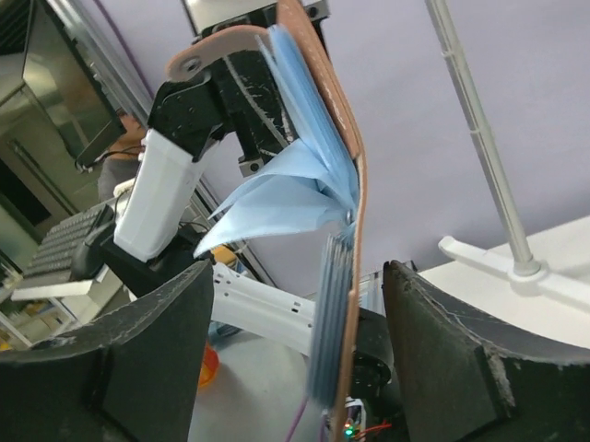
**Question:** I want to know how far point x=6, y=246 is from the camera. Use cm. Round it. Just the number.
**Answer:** 467

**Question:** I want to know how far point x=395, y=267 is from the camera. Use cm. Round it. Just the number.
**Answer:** 13

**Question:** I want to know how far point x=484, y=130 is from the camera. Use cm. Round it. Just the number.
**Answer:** 49

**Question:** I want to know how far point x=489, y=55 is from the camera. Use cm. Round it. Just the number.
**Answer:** 58

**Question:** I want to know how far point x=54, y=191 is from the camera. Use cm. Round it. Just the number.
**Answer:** 459

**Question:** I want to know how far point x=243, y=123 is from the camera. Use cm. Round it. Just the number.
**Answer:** 27

